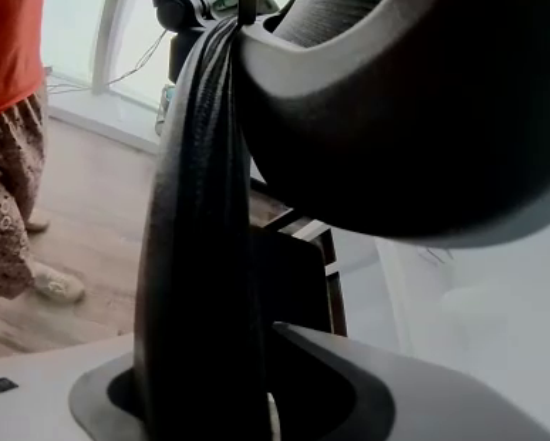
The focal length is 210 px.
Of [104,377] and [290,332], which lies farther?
[290,332]

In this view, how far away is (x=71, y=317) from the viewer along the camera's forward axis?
550 millimetres

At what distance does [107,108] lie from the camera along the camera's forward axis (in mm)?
958

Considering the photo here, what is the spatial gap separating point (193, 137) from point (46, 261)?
1.025 m

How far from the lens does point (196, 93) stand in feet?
0.241

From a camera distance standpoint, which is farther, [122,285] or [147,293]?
[122,285]

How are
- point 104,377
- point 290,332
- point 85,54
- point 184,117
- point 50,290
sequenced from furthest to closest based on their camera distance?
point 85,54
point 50,290
point 290,332
point 184,117
point 104,377

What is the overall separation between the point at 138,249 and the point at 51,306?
446mm

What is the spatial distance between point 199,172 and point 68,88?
5.462 feet

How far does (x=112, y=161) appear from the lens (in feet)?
3.140

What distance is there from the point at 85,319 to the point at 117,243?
1.170 ft

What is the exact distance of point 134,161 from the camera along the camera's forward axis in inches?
41.53

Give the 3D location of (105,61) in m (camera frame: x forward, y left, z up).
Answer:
(0.817, 0.942, 0.931)

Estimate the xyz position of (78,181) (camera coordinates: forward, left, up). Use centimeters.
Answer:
(78.7, 96.4, 19.0)

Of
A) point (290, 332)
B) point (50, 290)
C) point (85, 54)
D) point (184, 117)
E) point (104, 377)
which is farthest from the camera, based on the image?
point (85, 54)

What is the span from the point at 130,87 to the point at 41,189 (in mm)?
842

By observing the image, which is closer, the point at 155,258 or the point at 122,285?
the point at 155,258

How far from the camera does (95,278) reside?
2.237 ft

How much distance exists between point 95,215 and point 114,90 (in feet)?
2.872

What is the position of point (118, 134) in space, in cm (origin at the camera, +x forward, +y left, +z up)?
(99.1, 90.0, 50.7)

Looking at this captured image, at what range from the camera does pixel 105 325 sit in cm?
62.7

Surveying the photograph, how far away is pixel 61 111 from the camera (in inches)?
30.40

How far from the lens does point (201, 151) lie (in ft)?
0.232
